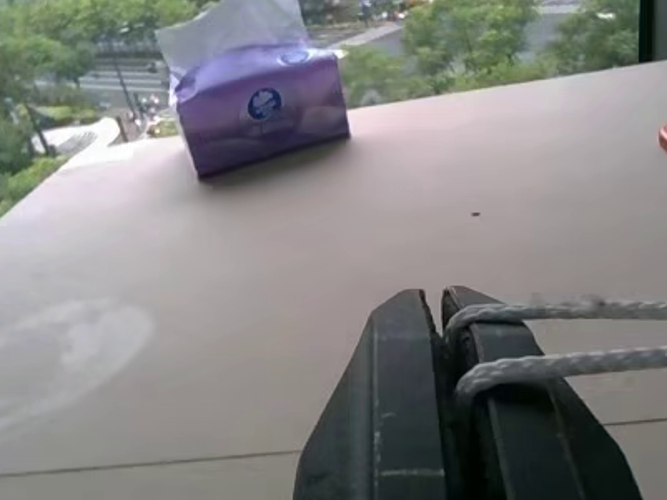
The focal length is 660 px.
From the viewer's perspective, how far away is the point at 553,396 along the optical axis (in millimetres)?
66

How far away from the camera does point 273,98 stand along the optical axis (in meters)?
0.551

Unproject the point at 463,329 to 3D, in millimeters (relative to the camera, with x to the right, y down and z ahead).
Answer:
(16, 10, 81)

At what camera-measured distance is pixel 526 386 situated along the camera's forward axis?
0.067m

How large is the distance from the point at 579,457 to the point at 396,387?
1.9cm

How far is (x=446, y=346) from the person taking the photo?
0.082 metres

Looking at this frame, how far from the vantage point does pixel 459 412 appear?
0.068 m

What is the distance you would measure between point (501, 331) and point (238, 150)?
0.504 meters

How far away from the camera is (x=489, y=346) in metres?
0.073

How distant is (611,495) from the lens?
2.29 inches

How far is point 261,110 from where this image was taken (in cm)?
55.2

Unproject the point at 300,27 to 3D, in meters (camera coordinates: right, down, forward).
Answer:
(-0.028, -0.192, 0.573)

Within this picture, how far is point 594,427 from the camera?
0.209 ft

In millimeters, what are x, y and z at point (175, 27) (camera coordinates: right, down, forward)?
(-131, -186, 558)
